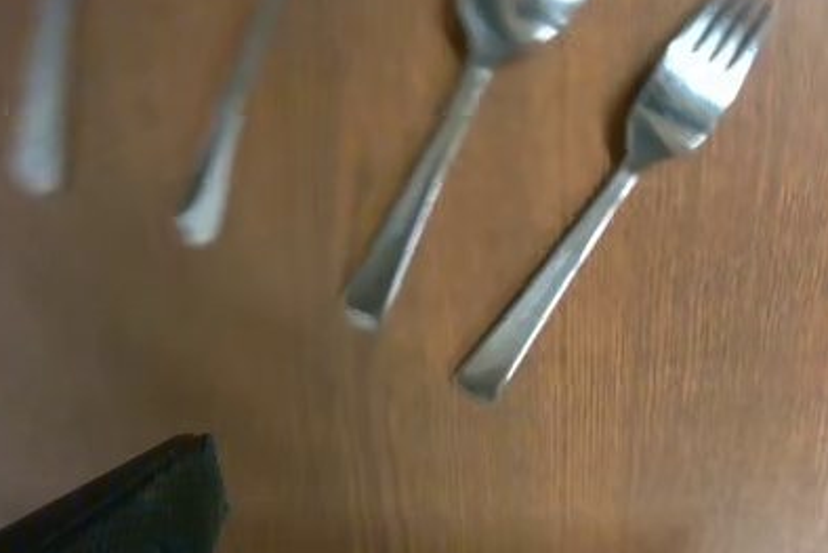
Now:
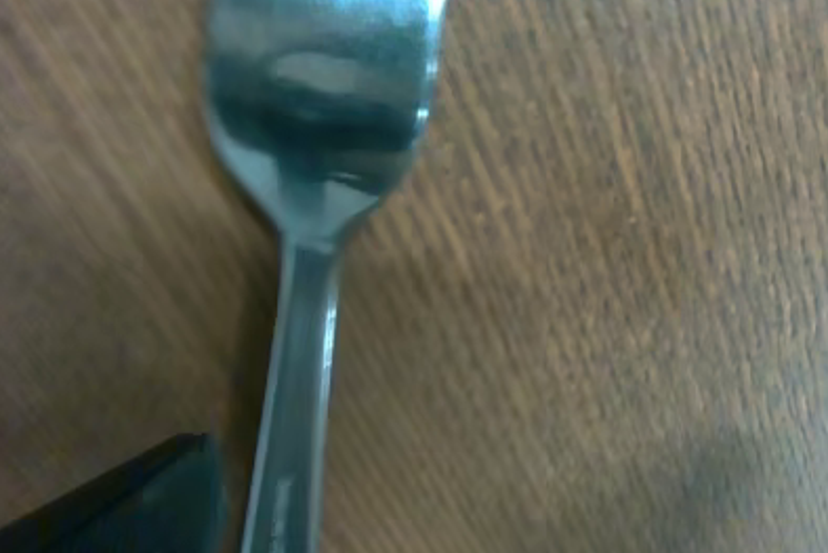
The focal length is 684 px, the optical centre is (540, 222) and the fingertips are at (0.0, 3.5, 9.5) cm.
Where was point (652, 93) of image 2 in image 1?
[783, 161]
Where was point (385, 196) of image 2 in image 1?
[670, 159]
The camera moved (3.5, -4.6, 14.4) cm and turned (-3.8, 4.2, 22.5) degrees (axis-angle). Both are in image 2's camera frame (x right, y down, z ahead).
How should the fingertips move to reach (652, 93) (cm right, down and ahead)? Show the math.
Match in image 1: (783, 161)
Lens distortion: small
Without the rotation = (783, 161) rotated by (3.8, -4.2, -22.5) degrees = (682, 40)
Shift in y = 40 - 93 = -53 px
Pixels from centre = 40 - 222 = -182 px
Depth = (focal length · move down - pixels from centre · move ahead) / shift = (684 · (-4.6) - (-182) · 14.4) / (-53) = (-3146.4 - (-2620.8)) / (-53) = -525.6 / (-53) = 9.9 cm
Right of the camera = (x - centre x) · depth / focal length = (652 - 540) · 9.9 / 684 = 1.6 cm
Down from the camera = (y - centre y) · depth / focal length = (93 - 222) · 9.9 / 684 = -1.9 cm
From the fingertips = (right, down, depth) - fingertips = (1.6, -1.9, 9.9) - (0.0, 3.5, 9.5) = (1.6, -5.4, 0.4) cm
Between the fingers? no
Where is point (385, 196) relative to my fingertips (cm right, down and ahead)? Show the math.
Match in image 1: (670, 159)
Lens distortion: small
Without the rotation = (670, 159) rotated by (3.8, -4.2, -22.5) degrees = (578, 79)
Shift in x = 578 - 385 = 193 px
Pixels from centre = 578 - 540 = 38 px
Depth = (focal length · move right - pixels from centre · move ahead) / shift = (684 · 3.5 - 38 · 14.4) / 193 = (2394 - 547.2) / 193 = 1846.8 / 193 = 9.6 cm
Right of the camera = (x - centre x) · depth / focal length = (385 - 540) · 9.6 / 684 = -2.2 cm
Down from the camera = (y - centre y) · depth / focal length = (196 - 222) · 9.6 / 684 = -0.4 cm
From the fingertips = (right, down, depth) - fingertips = (-2.2, -0.4, 9.6) - (0.0, 3.5, 9.5) = (-2.2, -3.9, 0.1) cm
Between the fingers? no
